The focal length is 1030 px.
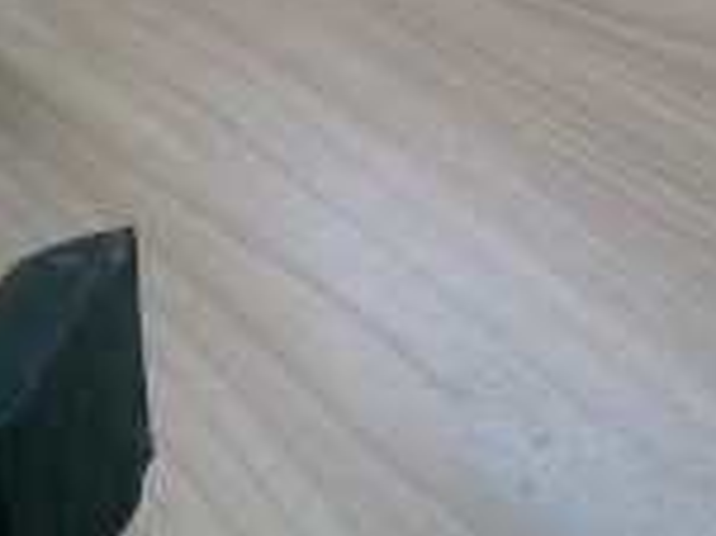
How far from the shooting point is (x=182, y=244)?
197 millimetres

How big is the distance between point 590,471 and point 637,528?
0.011 metres

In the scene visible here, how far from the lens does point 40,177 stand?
0.213 m

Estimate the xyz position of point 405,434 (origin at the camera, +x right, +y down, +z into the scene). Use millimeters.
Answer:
(8, 27, 168)

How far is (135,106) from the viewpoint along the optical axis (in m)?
0.218

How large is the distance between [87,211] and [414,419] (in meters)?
0.081

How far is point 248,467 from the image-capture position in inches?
6.71

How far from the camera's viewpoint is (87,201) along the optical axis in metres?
0.207

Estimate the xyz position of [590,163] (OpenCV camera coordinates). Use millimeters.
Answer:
(43, -19, 188)

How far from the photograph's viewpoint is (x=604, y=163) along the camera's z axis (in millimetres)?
187

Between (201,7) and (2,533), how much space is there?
178mm

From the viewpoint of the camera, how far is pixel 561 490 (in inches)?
6.23

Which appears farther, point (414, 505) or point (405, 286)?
point (405, 286)

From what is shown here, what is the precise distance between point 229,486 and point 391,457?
0.027 meters

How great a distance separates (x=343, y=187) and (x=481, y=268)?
0.032 metres

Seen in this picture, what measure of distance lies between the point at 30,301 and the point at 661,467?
10.6 centimetres

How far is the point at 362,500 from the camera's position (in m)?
0.164

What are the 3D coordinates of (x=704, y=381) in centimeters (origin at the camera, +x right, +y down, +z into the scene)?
(5.5, 1.8, 16.3)

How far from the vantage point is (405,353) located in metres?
0.176
